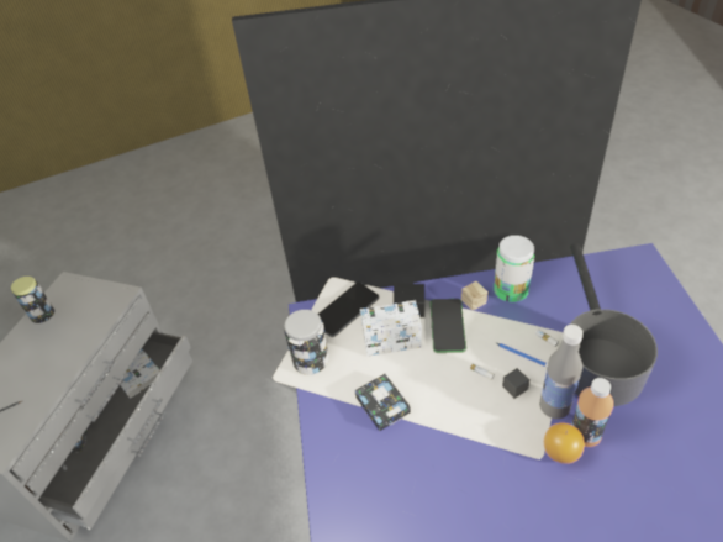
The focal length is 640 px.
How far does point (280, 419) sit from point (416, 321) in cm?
118.0

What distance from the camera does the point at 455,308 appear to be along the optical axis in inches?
55.95

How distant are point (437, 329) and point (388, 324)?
0.13 m

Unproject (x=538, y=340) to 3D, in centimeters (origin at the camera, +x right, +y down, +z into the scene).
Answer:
(37.8, 14.7, 135.3)

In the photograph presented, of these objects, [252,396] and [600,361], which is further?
[252,396]

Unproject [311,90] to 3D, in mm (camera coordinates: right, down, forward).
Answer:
(-114, -411, 1452)

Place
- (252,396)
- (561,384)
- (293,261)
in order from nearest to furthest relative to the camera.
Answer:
(561,384)
(293,261)
(252,396)

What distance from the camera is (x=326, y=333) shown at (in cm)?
140.8

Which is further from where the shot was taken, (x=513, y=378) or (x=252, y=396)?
(x=252, y=396)

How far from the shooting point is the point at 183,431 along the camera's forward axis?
233.2 cm

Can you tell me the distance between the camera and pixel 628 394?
1202 millimetres

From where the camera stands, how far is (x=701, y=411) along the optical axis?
47.50 inches

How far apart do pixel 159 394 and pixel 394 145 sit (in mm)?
1217

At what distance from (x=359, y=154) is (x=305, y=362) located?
57.0 centimetres

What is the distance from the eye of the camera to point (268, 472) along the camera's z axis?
86.43 inches

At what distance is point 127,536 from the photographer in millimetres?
2086

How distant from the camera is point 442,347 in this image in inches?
53.14

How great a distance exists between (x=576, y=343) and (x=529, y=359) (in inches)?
9.68

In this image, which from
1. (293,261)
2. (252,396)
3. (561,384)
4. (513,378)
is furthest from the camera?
(252,396)

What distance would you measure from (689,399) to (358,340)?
0.67m

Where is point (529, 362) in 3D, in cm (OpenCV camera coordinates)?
(34.9, 18.9, 131.6)

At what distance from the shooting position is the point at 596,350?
4.324 ft
